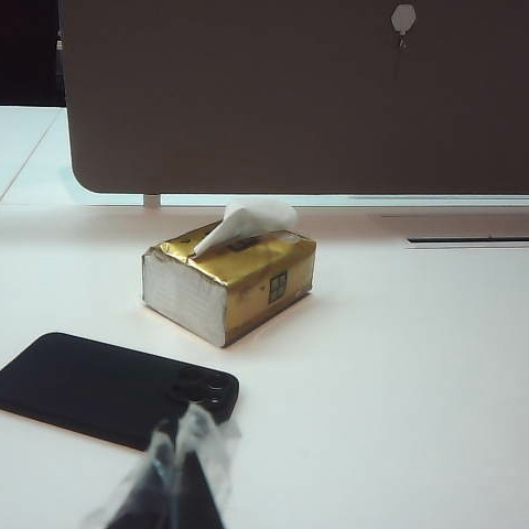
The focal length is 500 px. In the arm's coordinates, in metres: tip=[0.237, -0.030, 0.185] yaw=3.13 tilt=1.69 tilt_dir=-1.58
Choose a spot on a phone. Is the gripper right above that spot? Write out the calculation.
Phone: at (110, 388)
Where the gripper would land: below the picture
Offset right in the picture ≈ -0.067 m
Offset up in the picture ≈ 0.211 m
Picture right, in the arm's axes = (cos(yaw), sin(yaw)) = (cos(3.13), sin(3.13)) = (-1.000, 0.012)
Picture up, in the arm's axes = (-sin(yaw), cos(yaw)) = (-0.012, -1.000)
Move = offset right × picture right + offset up × picture up = -0.067 × (-1.000, 0.012) + 0.211 × (-0.012, -1.000) = (0.064, -0.212) m
Target = tip + move = (0.237, -0.030) + (0.064, -0.212) = (0.301, -0.242) m
Length of the move = √(0.064² + (-0.212)²) = 0.221 m
Lined up (within 0.02 m)? 0.221 ≥ 0.02, so no
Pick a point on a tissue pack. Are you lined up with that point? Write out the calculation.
Tissue pack: at (229, 281)
Where the gripper would land: below the picture
Offset right in the picture ≈ 0.013 m
Offset up in the picture ≈ 0.282 m
Picture right, in the arm's axes = (cos(yaw), sin(yaw)) = (cos(3.13), sin(3.13)) = (-1.000, 0.012)
Picture up, in the arm's axes = (-sin(yaw), cos(yaw)) = (-0.012, -1.000)
Move = offset right × picture right + offset up × picture up = 0.013 × (-1.000, 0.012) + 0.282 × (-0.012, -1.000) = (-0.016, -0.282) m
Target = tip + move = (0.237, -0.030) + (-0.016, -0.282) = (0.221, -0.312) m
Length of the move = √((-0.016)² + (-0.282)²) = 0.282 m
Lined up (within 0.02 m)? 0.282 ≥ 0.02, so no
